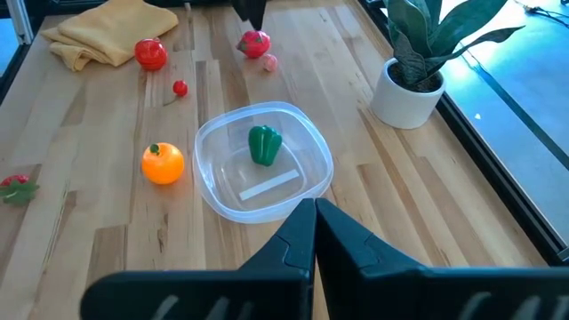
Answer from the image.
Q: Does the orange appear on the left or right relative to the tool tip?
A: Left, I think.
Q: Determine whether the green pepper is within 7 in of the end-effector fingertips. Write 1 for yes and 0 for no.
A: 0
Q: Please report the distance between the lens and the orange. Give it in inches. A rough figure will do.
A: Maybe 15 in.
